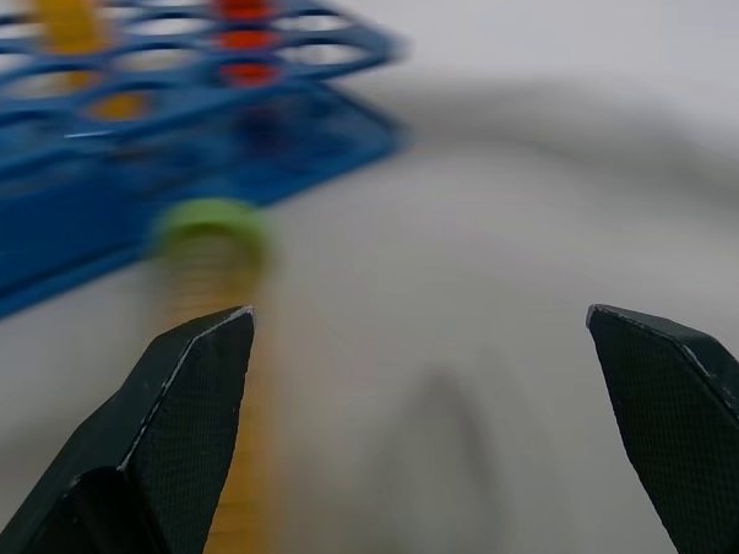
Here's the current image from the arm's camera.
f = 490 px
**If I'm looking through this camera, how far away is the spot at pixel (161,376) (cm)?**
6.7 centimetres

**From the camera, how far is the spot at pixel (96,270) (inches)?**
6.5 inches

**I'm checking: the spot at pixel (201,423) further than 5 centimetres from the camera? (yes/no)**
yes

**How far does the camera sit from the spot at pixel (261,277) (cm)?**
14.4 centimetres

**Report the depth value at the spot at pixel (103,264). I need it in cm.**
16.4 centimetres

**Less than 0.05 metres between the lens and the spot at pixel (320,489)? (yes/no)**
no

